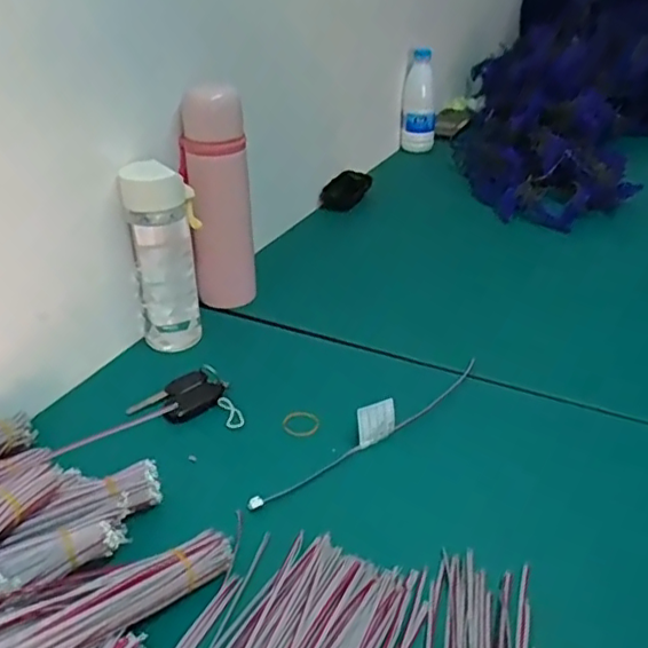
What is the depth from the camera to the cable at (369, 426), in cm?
58.2
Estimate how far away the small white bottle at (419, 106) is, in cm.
123.1
